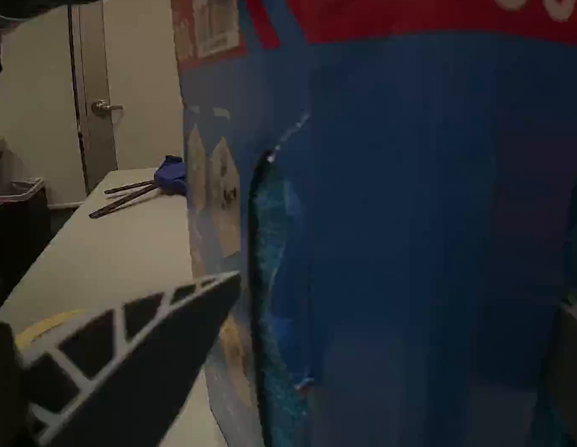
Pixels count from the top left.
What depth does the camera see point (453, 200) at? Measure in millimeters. I'd estimate 58 mm.
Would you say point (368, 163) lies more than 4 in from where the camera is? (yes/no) No.
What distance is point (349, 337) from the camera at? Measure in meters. The camera is 0.08 m from point (349, 337).
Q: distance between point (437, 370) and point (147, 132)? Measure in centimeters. Roughly 255 cm in a straight line.
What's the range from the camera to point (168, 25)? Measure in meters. Maybe 2.25 m.
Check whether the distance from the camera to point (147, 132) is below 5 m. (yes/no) Yes.
